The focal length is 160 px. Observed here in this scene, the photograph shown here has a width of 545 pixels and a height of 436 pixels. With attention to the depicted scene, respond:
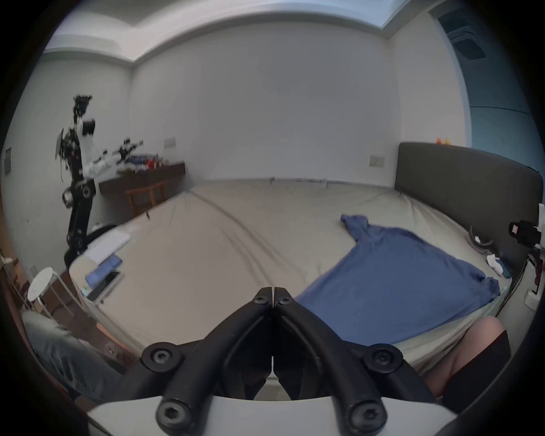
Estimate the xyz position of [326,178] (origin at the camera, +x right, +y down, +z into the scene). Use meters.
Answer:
(0.511, -0.379, 1.444)

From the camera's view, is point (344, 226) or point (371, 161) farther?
point (371, 161)

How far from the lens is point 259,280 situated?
0.368m

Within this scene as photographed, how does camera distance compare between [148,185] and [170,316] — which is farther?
[148,185]

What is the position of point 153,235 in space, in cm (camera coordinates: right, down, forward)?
(-49.0, 6.8, 54.5)

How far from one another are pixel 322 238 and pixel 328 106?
1288 mm

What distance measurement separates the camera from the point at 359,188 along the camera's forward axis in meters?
1.215

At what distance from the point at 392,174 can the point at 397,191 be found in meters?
0.216

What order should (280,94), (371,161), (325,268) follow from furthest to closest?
(371,161) > (280,94) > (325,268)

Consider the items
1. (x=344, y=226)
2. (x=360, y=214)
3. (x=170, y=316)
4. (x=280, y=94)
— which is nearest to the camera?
(x=170, y=316)

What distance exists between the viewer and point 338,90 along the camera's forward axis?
3.573ft

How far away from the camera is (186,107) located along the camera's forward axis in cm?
125.5

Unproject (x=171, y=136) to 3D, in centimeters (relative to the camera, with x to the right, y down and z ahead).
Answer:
(-110.6, -89.7, 138.6)

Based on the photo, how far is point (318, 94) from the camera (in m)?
1.134

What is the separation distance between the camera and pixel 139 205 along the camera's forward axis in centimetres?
120.2

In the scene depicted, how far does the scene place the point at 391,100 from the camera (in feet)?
3.352

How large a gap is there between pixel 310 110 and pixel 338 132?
0.324 m

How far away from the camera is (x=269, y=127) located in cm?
131.0

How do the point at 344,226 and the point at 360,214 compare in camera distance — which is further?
the point at 360,214

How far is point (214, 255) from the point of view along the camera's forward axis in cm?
45.2

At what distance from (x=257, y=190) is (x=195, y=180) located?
894 millimetres

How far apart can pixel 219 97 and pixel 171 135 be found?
0.669 metres

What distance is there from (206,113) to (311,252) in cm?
159.0
